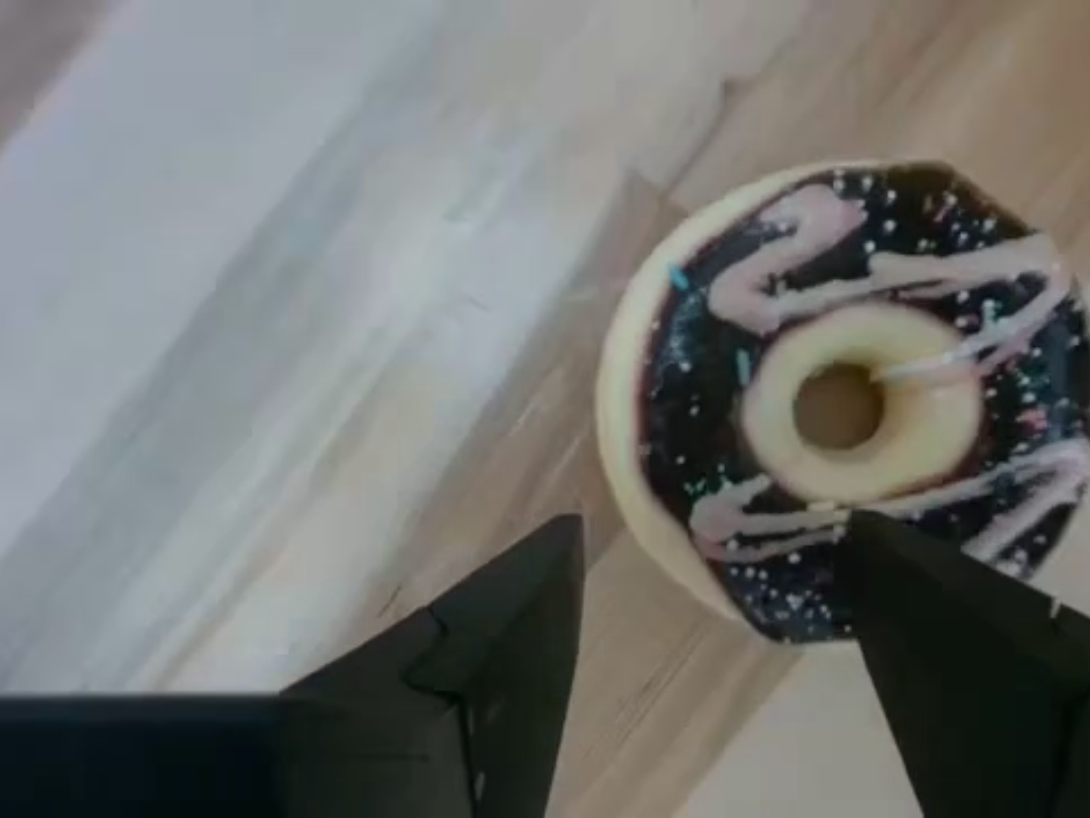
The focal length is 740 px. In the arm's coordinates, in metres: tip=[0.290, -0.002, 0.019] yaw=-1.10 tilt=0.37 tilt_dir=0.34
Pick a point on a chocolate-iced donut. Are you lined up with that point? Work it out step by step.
Chocolate-iced donut: pixel (845, 421)
Spot straight below the gripper: (724, 543)
Gap right in the picture ≈ 0.021 m
Gap up in the picture ≈ 0.019 m
Picture right, in the arm's axes = (cos(yaw), sin(yaw)) = (cos(-1.10), sin(-1.10)) = (0.454, -0.891)
Picture up, in the arm's axes = (-sin(yaw), cos(yaw)) = (0.891, 0.454)
Move = gap right × picture right + gap up × picture up = 0.021 × (0.454, -0.891) + 0.019 × (0.891, 0.454) = (0.026, -0.010) m
Target = tip + move = (0.290, -0.002) + (0.026, -0.010) = (0.316, -0.012) m
Length of the move = √(0.026² + (-0.010)²) = 0.028 m
Lined up (within 0.02 m)? 0.028 ≥ 0.02, so no
